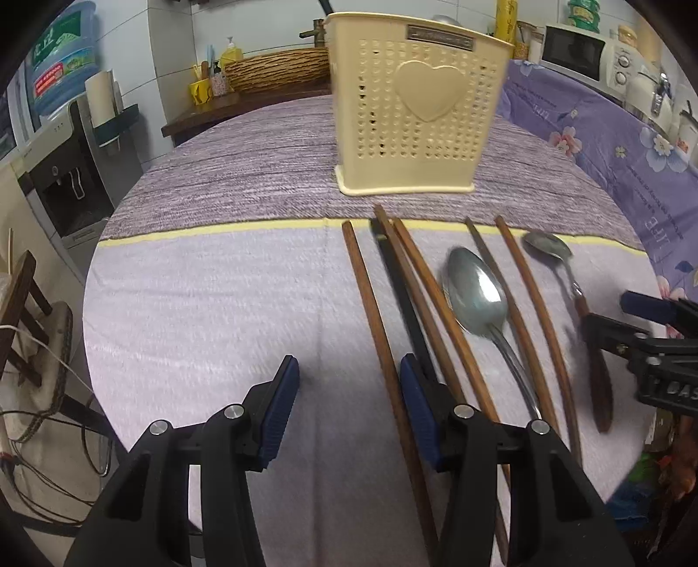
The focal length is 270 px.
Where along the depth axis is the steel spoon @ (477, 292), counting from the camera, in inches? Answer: 5.2 inches.
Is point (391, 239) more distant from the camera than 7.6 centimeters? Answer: Yes.
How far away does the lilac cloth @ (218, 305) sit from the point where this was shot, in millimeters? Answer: 150 millimeters.
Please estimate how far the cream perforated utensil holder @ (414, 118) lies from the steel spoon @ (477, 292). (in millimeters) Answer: 137 millimeters.
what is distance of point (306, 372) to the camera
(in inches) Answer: 4.9 inches.
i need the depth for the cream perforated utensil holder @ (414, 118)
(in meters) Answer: 0.166 meters.
